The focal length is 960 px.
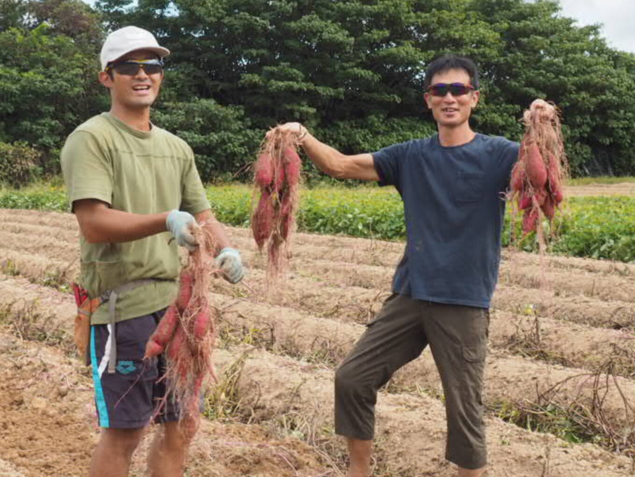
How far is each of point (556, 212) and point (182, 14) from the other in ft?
98.4

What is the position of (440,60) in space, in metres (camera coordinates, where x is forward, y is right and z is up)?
(3.93, 0.50, 0.72)

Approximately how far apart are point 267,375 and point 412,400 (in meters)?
1.00

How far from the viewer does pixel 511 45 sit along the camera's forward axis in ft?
121

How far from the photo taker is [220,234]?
323cm

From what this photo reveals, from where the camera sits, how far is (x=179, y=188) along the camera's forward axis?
11.1 ft

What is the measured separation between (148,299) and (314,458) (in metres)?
1.79

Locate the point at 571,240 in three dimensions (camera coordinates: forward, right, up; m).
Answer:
(12.08, 3.16, -0.02)

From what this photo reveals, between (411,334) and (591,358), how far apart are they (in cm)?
305

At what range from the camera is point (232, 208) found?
18.0 m

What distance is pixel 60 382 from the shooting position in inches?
238

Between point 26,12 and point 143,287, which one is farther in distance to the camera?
point 26,12

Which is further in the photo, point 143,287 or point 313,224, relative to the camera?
point 313,224

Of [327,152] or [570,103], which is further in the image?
[570,103]

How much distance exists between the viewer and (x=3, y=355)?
22.5 feet

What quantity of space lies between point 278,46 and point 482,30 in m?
7.58

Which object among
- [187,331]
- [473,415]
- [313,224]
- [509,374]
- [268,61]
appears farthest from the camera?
[268,61]

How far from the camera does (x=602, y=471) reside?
4.29 m

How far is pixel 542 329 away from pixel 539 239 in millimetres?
3441

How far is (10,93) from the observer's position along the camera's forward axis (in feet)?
97.4

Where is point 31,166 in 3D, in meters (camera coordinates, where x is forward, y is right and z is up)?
(27.52, -8.21, 2.06)

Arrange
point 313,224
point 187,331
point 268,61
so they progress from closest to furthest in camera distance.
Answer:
1. point 187,331
2. point 313,224
3. point 268,61

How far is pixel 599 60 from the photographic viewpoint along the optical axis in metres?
36.9
